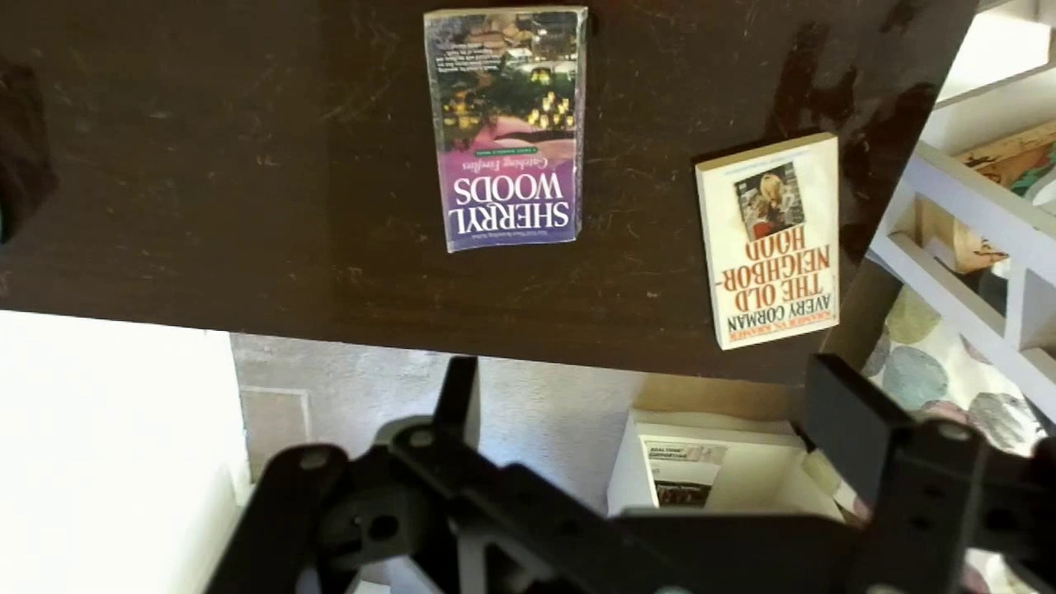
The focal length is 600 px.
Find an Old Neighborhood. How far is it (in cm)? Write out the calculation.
Location: (769, 248)
Endpoints: (705, 249), (839, 234)
Apparent span = √((839 − 705)² + (249 − 234)²) = 135 px
True span ≈ 11.1 cm
Distance = focal length × true span ÷ apparent span = 600 × 11.1 ÷ 135 = 49.3 cm
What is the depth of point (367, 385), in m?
1.65
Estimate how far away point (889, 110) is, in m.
0.47
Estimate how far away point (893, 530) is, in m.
0.08
